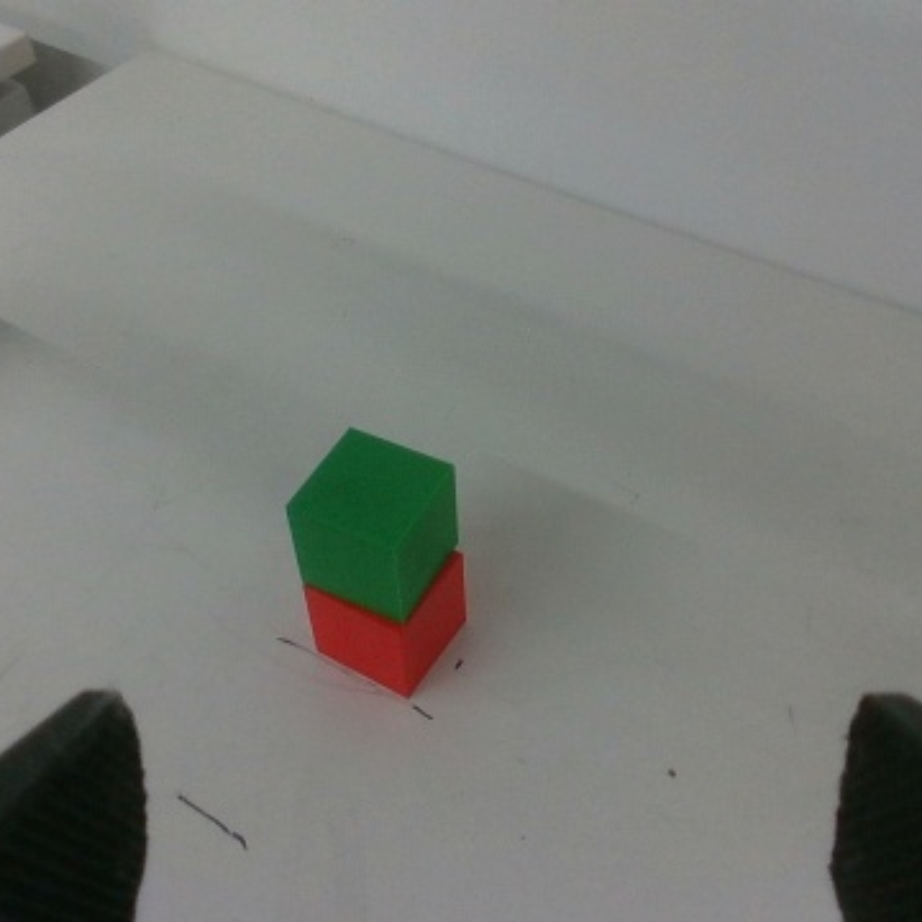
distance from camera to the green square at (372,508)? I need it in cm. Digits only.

45.5

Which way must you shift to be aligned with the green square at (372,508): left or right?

left

